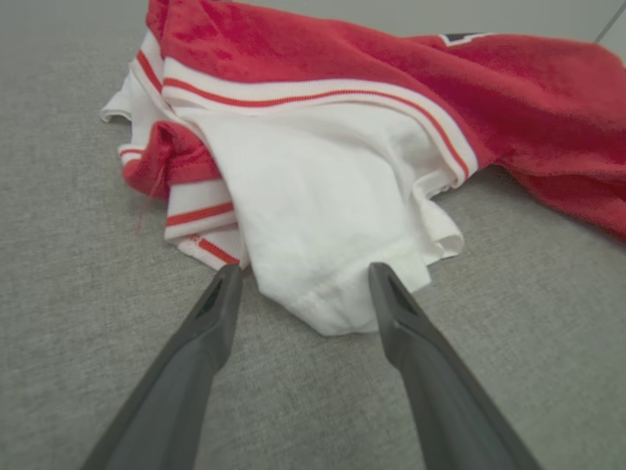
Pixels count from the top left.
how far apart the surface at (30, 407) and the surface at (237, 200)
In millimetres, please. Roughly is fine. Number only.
83
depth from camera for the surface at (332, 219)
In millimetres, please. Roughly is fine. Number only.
111
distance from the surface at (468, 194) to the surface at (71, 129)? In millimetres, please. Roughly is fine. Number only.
217
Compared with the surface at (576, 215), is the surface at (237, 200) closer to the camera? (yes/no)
Yes.
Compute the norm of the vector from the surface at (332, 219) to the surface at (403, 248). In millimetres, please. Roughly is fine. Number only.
29
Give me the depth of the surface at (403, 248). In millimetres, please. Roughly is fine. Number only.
117
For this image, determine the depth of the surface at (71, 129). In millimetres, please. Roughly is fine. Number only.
153
